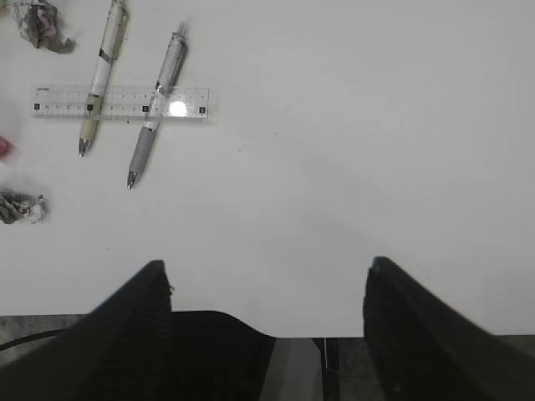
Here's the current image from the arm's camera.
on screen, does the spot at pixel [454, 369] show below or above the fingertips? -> below
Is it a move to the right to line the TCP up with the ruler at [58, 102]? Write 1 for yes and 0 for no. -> 0
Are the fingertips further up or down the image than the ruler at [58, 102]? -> down
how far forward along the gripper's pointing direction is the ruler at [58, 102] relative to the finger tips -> 0.266 metres
